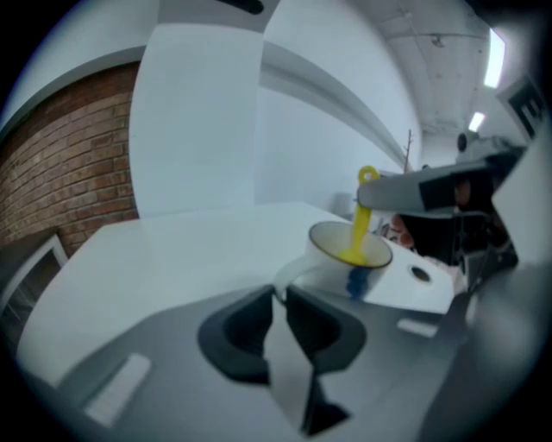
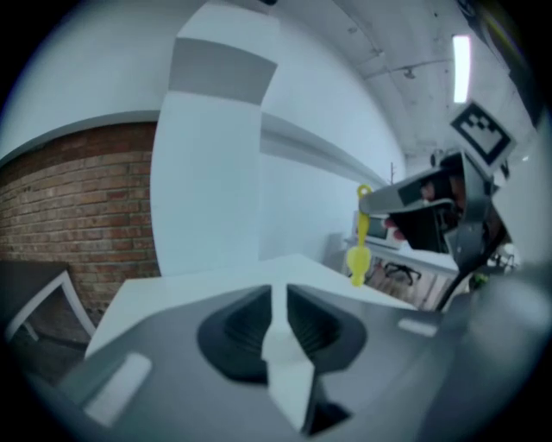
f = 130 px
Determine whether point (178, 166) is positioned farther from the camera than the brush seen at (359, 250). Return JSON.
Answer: {"answer": true}
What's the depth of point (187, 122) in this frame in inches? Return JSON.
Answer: {"answer_in": 13.2}
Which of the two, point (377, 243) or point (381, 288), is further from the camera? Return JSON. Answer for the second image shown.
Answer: {"answer": "point (381, 288)"}
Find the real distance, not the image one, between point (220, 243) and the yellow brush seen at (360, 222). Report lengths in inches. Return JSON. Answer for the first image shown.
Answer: {"answer_in": 9.6}
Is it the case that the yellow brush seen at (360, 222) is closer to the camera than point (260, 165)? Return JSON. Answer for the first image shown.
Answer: {"answer": true}
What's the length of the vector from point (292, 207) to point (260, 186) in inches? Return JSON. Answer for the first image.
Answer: {"answer_in": 9.6}
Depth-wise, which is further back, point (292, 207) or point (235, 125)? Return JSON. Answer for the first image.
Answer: {"answer": "point (292, 207)"}
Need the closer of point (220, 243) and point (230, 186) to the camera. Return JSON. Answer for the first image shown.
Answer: {"answer": "point (220, 243)"}
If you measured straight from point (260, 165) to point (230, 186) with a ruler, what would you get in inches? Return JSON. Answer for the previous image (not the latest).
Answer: {"answer_in": 10.0}
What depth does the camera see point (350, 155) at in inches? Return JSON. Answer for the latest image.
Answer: {"answer_in": 36.9}
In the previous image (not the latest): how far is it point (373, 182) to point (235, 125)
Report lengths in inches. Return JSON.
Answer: {"answer_in": 16.8}
